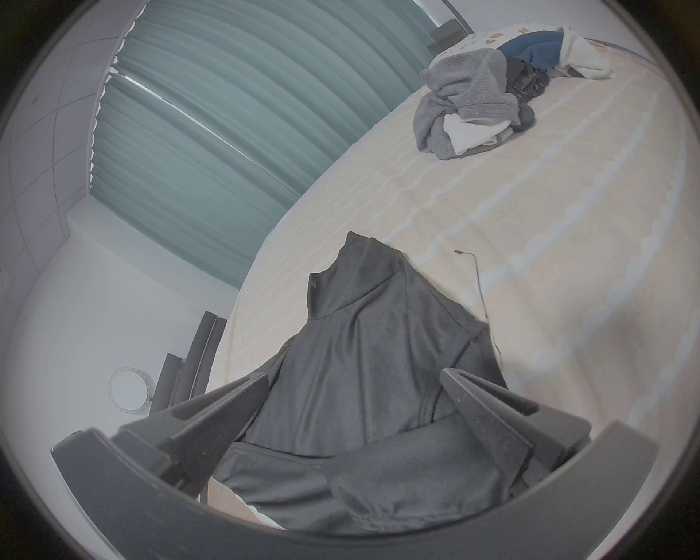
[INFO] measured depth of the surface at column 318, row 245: 0.472 meters.
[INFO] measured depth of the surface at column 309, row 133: 1.152 meters.
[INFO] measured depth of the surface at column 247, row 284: 1.020 meters.
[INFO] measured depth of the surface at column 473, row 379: 0.071 meters.
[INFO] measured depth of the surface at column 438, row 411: 0.115 meters.
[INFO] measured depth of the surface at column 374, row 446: 0.127 meters.
